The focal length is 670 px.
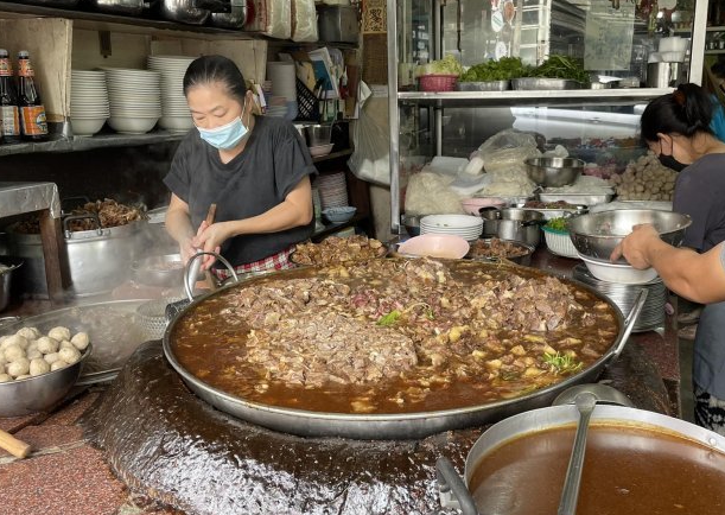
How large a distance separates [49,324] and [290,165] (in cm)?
136

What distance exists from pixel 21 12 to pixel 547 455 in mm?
3320

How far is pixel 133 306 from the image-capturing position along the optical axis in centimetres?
289

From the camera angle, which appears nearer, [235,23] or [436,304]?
[436,304]

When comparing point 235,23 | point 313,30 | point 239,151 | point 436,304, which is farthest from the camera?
point 313,30

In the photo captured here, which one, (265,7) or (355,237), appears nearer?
(355,237)

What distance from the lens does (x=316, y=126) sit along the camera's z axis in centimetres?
586

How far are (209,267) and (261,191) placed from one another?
0.53 meters

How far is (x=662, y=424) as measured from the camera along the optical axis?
1362 millimetres

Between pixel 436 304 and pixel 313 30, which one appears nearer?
pixel 436 304

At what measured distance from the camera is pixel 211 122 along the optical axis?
125 inches

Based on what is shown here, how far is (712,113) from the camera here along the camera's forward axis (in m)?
3.33

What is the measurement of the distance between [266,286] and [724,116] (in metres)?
3.45

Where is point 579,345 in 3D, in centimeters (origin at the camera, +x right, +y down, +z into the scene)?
(69, 28, 209)

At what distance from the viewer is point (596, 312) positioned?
92.9 inches

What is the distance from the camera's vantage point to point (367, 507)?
1532 mm

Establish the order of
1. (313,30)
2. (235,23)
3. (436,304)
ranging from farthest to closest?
(313,30), (235,23), (436,304)

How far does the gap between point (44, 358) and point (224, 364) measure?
0.64m

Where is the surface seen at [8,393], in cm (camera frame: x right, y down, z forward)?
(-109, 42, 213)

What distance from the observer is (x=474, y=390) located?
71.6 inches

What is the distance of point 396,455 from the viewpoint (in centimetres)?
162

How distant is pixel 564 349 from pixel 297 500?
3.19 feet

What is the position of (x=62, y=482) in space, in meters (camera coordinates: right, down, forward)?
(-0.82, 0.62, 1.90)
